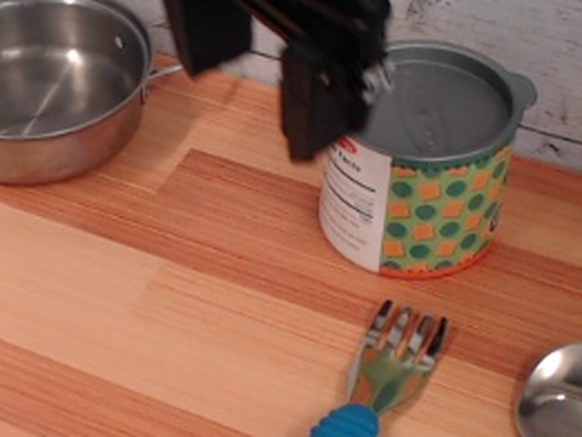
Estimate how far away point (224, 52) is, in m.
0.453
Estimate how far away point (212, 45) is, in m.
0.447
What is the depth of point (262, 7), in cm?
40.3
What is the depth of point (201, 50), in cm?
44.5
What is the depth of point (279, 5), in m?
0.397
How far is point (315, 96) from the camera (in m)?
0.387
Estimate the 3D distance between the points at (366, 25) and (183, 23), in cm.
8.7
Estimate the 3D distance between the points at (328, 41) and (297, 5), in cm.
2.3
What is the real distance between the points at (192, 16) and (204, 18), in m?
0.005
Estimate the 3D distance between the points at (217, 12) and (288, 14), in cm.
4.9
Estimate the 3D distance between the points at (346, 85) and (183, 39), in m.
0.075
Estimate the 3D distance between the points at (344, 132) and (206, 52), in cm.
5.8
